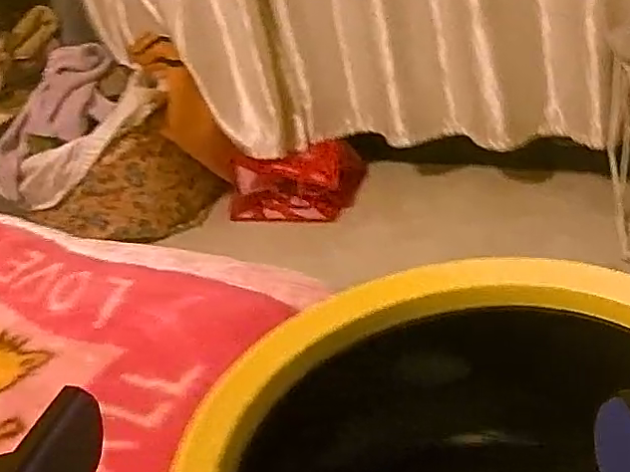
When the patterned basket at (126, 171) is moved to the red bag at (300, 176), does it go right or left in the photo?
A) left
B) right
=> B) right
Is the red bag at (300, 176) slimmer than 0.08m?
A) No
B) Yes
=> A) No
